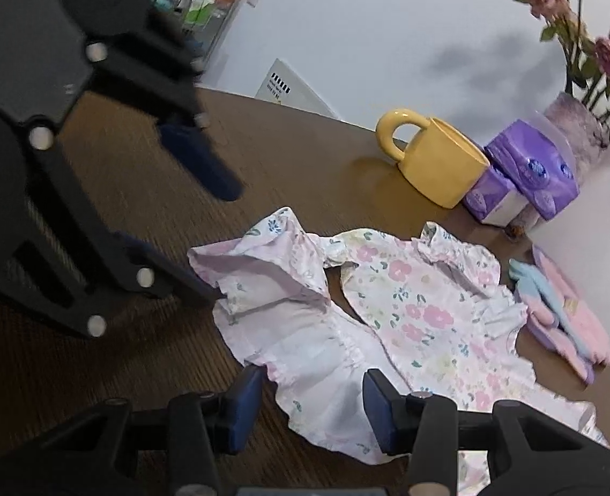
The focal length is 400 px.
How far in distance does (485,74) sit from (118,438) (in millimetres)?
876

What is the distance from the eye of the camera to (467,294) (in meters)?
0.299

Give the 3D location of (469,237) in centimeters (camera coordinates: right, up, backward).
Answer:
(19.4, 1.5, -44.7)

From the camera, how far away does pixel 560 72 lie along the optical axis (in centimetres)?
60.3

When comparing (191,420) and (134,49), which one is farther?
(134,49)

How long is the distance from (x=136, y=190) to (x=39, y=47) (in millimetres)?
128

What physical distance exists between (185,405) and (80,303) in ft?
0.163

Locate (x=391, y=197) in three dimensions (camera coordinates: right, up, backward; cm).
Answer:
(8.7, 5.2, -39.9)

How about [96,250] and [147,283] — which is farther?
[147,283]

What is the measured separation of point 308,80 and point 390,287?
0.998 metres

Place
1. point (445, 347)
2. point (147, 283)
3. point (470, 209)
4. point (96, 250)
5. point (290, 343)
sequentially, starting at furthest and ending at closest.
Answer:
point (470, 209) → point (445, 347) → point (290, 343) → point (147, 283) → point (96, 250)

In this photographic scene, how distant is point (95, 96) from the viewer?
10.51 inches

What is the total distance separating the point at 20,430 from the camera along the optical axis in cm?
10.0

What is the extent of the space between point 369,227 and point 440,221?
0.142 meters

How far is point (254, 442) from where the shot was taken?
0.144 metres

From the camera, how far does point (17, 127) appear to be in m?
0.090

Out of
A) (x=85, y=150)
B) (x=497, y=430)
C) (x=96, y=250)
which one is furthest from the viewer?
(x=85, y=150)

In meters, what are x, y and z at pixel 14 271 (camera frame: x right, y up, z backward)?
(-0.083, -0.005, -0.093)

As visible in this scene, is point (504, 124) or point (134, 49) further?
point (504, 124)

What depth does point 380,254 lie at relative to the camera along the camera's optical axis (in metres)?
0.287

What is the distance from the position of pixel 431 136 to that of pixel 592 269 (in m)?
0.413

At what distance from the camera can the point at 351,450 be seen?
0.147 m

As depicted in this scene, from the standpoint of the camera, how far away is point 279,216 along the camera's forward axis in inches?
8.24
